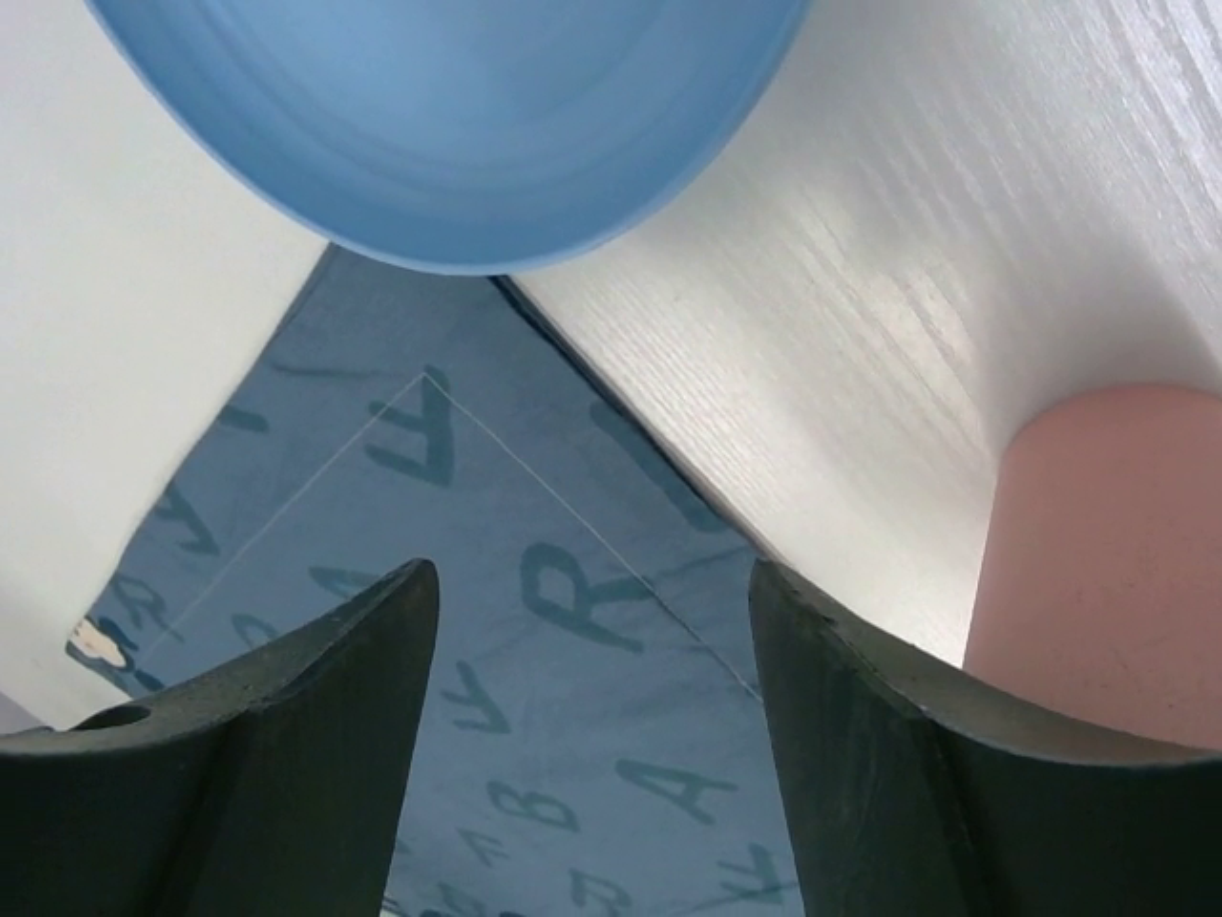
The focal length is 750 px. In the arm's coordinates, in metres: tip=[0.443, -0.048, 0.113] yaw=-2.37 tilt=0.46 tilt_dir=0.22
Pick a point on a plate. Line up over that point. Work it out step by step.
Plate: at (459, 115)
Spot straight below the gripper: (718, 360)
Gap right in the picture ≈ -0.077 m
Gap up in the picture ≈ 0.060 m
Picture right, in the arm's axes = (cos(yaw), sin(yaw)) = (cos(-2.37), sin(-2.37)) = (-0.717, -0.697)
Picture up, in the arm's axes = (-sin(yaw), cos(yaw)) = (0.697, -0.717)
Move = gap right * picture right + gap up * picture up = -0.077 * (-0.717, -0.697) + 0.060 * (0.697, -0.717) = (0.097, 0.011) m
New position = tip + move = (0.443, -0.048) + (0.097, 0.011) = (0.540, -0.037) m
Length of the move = sqrt(0.097^2 + 0.011^2) = 0.098 m
Lined up before moving (within 0.02 m)? 0.098 >= 0.02, so no
